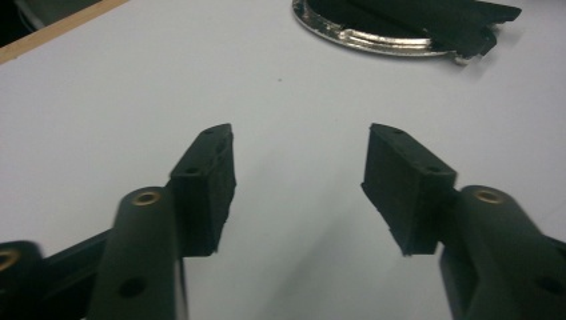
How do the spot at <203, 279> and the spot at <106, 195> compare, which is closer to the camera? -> The nearer one is the spot at <203, 279>.
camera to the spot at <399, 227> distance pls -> Approximately 8.5 cm.
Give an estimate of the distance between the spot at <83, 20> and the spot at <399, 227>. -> I'd say 40.4 cm.
